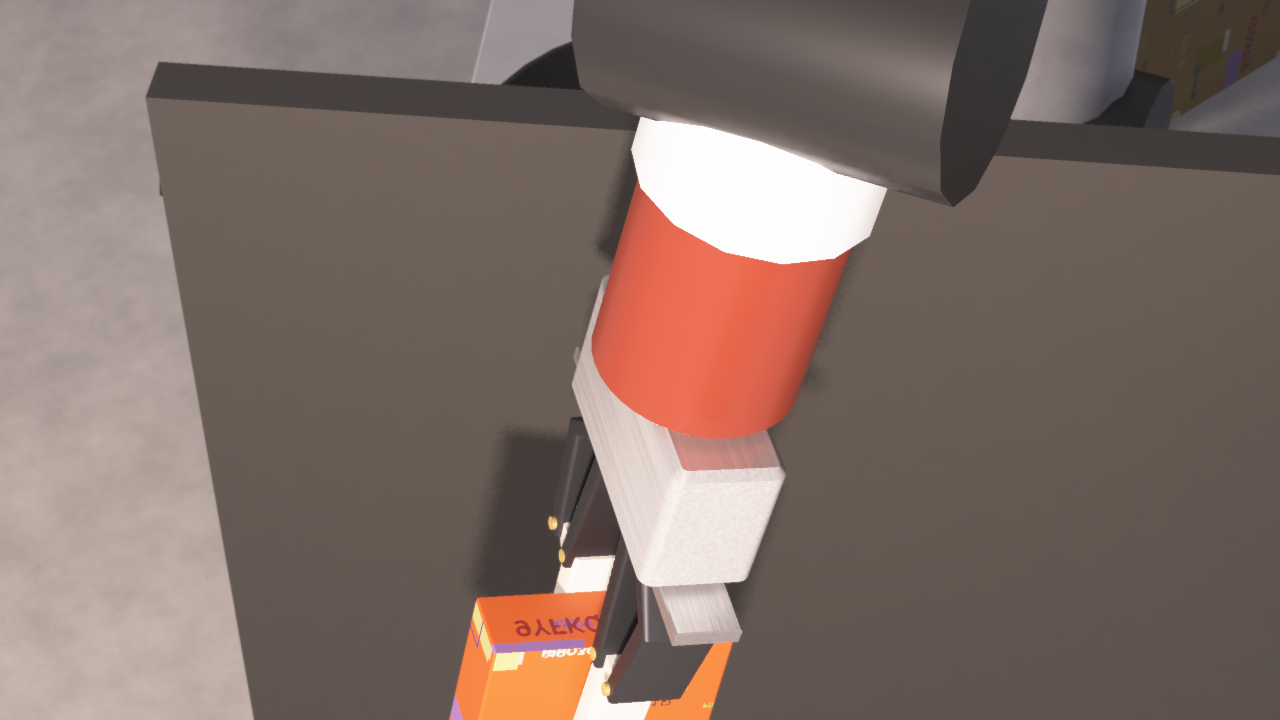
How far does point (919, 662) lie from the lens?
1.167 m

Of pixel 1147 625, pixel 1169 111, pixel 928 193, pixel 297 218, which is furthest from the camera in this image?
pixel 1169 111

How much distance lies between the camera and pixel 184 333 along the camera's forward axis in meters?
2.433

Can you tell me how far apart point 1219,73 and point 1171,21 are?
85 millimetres

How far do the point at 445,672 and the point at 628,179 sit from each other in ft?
1.000

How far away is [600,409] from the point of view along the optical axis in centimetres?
88.9

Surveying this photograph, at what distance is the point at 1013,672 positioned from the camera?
3.820 feet

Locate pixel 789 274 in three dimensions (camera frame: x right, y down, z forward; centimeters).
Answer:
(4.2, -2.4, 79.3)

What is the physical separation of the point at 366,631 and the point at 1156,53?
0.639 m

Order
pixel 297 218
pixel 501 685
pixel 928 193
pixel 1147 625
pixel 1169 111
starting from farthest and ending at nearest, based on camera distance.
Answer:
pixel 1169 111 → pixel 1147 625 → pixel 297 218 → pixel 501 685 → pixel 928 193

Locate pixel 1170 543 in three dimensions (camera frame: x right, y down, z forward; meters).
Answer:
(0.208, 0.072, 1.097)

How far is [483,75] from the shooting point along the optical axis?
168.0 centimetres

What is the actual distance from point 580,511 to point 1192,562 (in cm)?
29.8

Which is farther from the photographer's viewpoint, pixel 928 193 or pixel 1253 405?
pixel 1253 405

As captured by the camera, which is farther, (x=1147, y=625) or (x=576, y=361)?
(x=1147, y=625)

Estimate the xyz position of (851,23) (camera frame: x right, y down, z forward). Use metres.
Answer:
(0.054, -0.086, 0.711)

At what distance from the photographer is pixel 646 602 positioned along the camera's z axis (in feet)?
2.867

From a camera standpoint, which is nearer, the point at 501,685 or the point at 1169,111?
the point at 501,685

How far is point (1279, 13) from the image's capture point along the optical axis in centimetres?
165.7

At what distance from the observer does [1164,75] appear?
5.277 ft

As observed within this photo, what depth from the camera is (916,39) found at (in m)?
0.706

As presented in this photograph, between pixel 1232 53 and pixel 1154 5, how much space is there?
0.111 meters

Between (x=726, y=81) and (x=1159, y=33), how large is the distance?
2.932 feet
